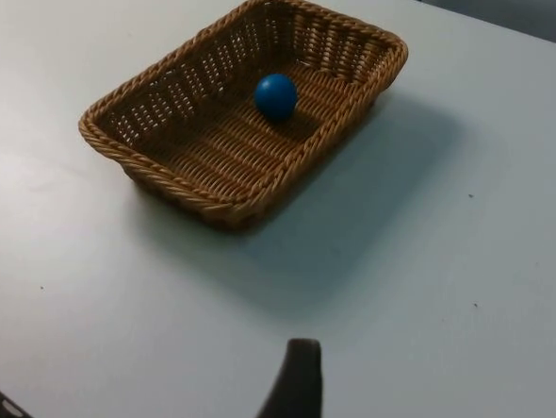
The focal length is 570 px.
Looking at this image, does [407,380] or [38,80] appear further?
[38,80]

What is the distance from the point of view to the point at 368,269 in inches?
18.75

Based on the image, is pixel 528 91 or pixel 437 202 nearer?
pixel 437 202

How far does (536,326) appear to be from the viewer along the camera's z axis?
43.8 cm

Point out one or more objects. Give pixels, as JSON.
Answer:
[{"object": "basket", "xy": [230, 196]}]

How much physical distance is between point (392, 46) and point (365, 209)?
0.180 m

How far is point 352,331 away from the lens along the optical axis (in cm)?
43.6

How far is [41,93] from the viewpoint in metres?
0.644

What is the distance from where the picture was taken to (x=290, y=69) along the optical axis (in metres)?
0.653

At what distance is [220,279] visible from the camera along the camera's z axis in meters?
0.470

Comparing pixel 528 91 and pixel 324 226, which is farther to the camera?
pixel 528 91

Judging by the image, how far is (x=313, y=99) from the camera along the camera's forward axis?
614 mm

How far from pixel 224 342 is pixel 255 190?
118mm

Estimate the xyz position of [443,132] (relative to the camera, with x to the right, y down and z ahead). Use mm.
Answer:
(170, -78, 593)

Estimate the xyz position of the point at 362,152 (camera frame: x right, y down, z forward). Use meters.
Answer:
(0.084, -0.057, 0.574)

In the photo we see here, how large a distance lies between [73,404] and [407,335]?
24.6 cm

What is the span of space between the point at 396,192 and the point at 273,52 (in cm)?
23.9

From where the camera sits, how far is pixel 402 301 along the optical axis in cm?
45.4
